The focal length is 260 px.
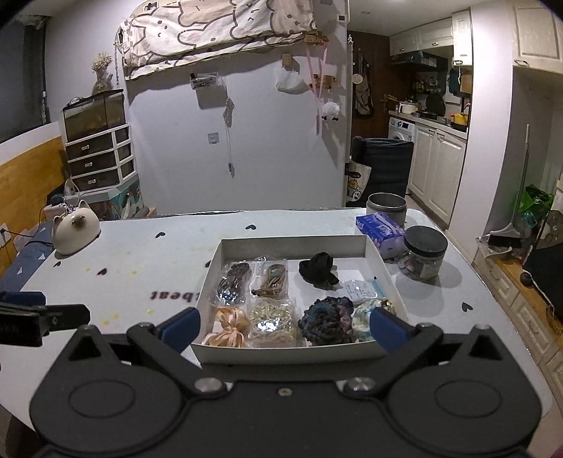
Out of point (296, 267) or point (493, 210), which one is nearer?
point (296, 267)

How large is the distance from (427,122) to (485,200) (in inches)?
42.03

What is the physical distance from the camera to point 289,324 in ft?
1.244

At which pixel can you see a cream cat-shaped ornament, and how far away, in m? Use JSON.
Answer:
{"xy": [74, 227], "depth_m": 0.584}

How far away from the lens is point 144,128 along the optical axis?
1.148m

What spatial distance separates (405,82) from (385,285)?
11.415 ft

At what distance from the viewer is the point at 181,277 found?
20.73 inches

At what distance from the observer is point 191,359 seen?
358 mm

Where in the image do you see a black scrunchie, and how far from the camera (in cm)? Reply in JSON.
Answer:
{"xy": [316, 269], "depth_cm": 49.0}

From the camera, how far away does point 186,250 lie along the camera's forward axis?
609mm

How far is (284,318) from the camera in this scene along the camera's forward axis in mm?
391

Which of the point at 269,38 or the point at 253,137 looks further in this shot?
the point at 253,137

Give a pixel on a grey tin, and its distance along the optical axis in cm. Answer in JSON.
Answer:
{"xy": [386, 206], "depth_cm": 69.9}

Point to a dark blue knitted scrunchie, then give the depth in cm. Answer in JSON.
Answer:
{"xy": [327, 321], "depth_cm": 36.3}

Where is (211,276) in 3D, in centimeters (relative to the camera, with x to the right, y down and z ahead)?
(-14.1, 5.9, 47.0)

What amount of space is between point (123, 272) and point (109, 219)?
743mm

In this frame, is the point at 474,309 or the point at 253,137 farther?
the point at 253,137

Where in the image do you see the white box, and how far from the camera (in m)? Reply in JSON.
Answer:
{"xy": [291, 242], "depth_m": 0.559}

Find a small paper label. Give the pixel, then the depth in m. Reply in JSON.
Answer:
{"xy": [357, 288], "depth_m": 0.470}

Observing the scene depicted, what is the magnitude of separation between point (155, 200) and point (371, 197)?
1216 mm

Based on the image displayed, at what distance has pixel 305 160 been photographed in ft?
4.258

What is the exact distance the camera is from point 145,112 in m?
1.101

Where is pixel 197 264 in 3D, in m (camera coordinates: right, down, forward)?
(-0.202, 0.043, 0.565)
